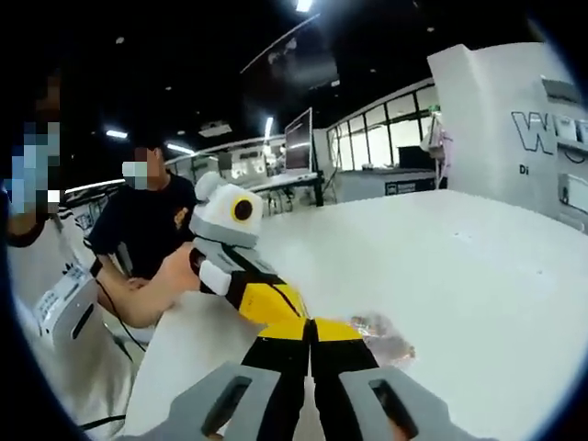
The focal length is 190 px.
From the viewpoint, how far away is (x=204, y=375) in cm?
13.4

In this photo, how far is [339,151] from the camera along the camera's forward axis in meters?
5.42

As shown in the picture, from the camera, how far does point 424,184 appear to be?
231.2cm

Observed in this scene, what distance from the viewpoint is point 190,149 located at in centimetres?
467.5

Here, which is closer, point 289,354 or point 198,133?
point 289,354

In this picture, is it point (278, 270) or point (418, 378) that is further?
point (278, 270)

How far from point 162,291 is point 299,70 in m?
0.77

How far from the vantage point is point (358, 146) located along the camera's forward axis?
16.186 ft

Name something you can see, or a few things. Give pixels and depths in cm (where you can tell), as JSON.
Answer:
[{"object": "monitor", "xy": [299, 140], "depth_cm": 73.2}, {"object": "bag", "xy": [386, 336], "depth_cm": 16.8}, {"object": "person", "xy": [147, 230]}]

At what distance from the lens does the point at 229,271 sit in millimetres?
144

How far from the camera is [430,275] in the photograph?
249mm

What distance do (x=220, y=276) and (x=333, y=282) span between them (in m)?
0.18

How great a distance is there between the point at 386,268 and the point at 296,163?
63.4 centimetres

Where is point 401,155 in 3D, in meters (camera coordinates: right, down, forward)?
(1.982, -1.537, 3.460)

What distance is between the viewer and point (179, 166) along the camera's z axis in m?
4.67

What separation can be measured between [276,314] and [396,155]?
15.471 ft

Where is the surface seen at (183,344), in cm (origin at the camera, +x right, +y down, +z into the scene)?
(-14.9, 13.8, 17.1)

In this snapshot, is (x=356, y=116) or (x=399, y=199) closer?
(x=399, y=199)
